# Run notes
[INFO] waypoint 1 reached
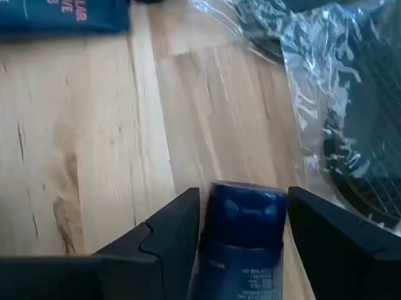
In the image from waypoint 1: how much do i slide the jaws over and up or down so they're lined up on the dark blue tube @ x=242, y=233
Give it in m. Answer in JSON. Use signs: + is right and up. {"right_m": -0.004, "up_m": 0.000}
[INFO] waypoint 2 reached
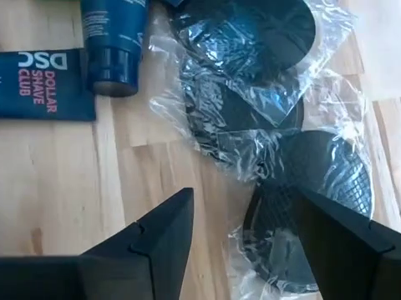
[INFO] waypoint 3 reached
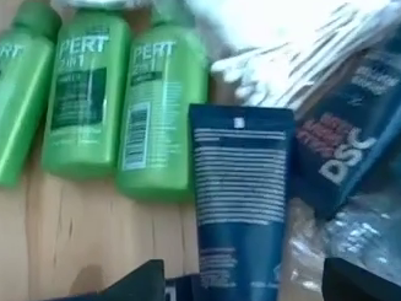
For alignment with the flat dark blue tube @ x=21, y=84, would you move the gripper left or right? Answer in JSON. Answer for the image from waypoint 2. {"answer": "left"}
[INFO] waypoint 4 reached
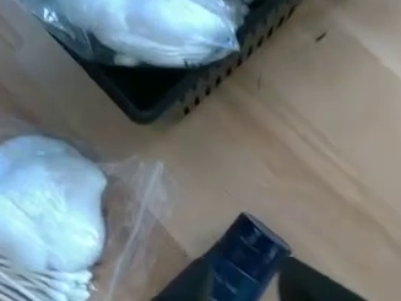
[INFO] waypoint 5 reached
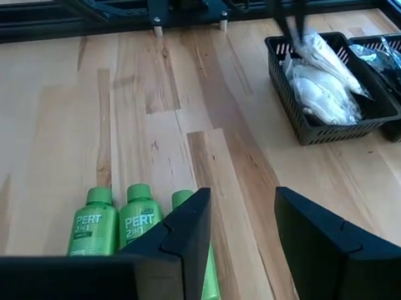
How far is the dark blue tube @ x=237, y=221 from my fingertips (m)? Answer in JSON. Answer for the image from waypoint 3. {"answer_m": 0.044}
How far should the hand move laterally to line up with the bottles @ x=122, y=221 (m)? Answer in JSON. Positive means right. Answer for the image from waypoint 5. {"right_m": -0.099}
